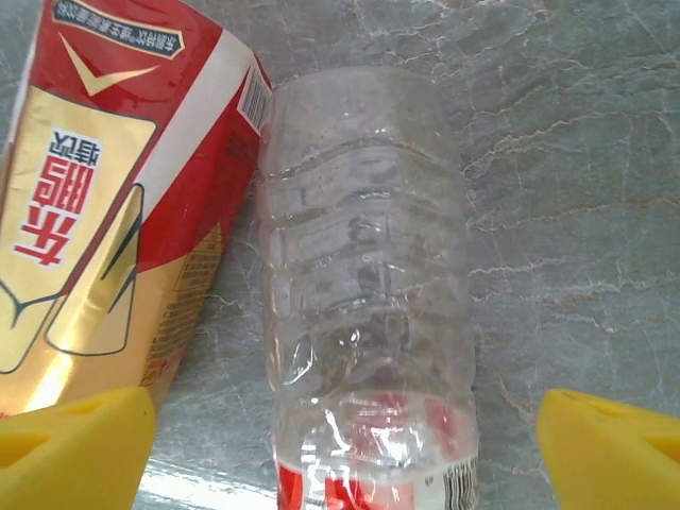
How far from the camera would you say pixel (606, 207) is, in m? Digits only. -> 0.163
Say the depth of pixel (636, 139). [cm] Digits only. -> 16.3
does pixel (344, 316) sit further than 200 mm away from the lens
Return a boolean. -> false
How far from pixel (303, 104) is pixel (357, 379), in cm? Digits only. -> 7.7
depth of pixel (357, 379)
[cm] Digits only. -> 11.1
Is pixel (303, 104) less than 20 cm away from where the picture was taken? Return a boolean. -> true
